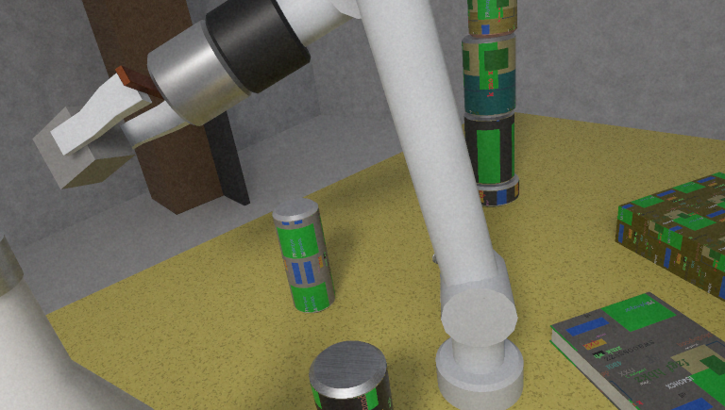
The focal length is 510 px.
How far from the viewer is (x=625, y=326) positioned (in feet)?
1.623

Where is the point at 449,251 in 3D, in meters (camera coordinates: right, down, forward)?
(0.068, 0.036, 0.395)

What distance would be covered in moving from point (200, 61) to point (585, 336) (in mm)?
424

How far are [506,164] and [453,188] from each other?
1.411 feet

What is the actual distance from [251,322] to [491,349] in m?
0.304

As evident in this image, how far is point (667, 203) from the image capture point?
629mm

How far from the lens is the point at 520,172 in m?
0.901

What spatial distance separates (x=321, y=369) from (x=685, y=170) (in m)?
0.751

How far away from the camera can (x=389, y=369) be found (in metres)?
0.513

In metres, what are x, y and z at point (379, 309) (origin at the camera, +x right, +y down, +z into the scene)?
(0.021, 0.125, 0.603)

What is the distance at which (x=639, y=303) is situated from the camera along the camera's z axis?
1.710ft

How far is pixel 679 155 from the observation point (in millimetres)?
877

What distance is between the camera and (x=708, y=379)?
426 mm

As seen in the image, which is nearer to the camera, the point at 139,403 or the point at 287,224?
the point at 139,403

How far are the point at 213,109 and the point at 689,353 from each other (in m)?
0.462

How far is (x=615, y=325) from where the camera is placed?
1.633 feet

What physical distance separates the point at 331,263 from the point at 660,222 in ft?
1.353

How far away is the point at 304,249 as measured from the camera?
57.0 centimetres

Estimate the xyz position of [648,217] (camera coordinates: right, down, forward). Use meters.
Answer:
(0.341, 0.015, 0.606)
